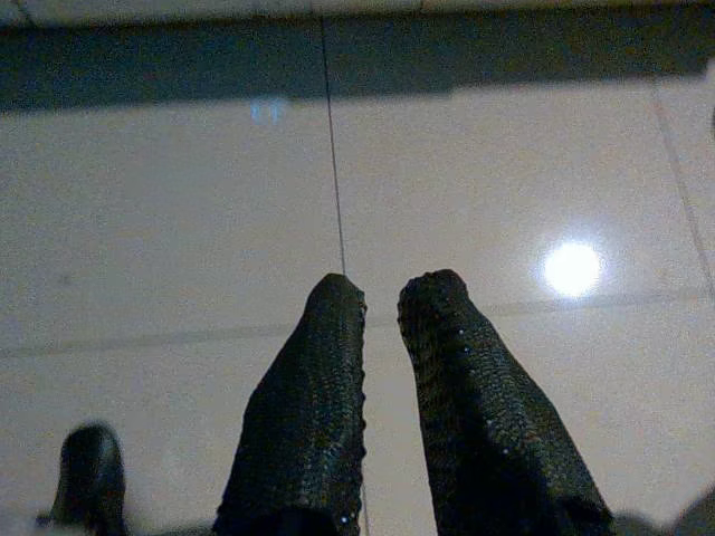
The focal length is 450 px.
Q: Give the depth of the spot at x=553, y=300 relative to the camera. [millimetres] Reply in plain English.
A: 647 mm from the camera.
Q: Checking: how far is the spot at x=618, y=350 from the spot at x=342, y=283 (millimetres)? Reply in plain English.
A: I get 665 mm.
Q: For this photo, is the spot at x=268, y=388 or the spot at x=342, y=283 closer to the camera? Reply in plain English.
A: Pretty sure it's the spot at x=268, y=388.
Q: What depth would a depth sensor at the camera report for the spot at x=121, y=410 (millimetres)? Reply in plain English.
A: 582 mm.
